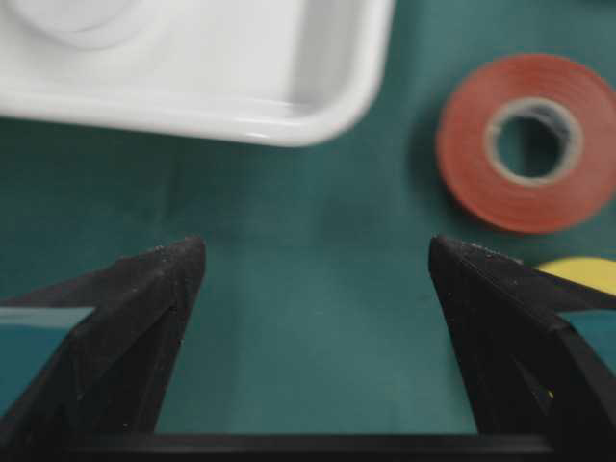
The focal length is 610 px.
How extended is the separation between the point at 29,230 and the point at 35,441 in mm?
217

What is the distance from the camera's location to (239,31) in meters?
0.281

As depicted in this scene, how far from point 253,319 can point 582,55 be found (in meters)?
0.183

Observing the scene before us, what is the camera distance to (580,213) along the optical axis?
239 mm

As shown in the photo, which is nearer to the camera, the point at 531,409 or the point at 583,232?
the point at 531,409

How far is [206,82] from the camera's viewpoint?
0.280 meters

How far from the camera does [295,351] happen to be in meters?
0.263

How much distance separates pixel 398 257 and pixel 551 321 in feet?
0.542

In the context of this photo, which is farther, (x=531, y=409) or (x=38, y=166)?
(x=38, y=166)

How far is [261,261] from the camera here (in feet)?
0.883

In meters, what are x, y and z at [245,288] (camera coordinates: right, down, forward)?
(-0.023, 0.027, 0.269)

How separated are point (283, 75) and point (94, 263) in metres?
0.120

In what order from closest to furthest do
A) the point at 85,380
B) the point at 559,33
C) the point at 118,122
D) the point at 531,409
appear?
1. the point at 85,380
2. the point at 531,409
3. the point at 118,122
4. the point at 559,33

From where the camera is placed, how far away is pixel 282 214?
27.0 cm

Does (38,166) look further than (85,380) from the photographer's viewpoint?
Yes

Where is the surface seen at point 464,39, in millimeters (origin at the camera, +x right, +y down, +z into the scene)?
(73, -82, 270)

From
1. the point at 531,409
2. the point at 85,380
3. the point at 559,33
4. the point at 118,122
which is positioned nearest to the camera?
the point at 85,380

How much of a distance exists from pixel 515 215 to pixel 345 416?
10.8cm

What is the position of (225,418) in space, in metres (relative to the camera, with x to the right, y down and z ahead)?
(-0.031, 0.083, 0.263)

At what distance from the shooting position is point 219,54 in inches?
11.05

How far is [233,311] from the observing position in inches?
10.56

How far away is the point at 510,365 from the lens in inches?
5.07

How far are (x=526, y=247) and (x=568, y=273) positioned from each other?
24 mm
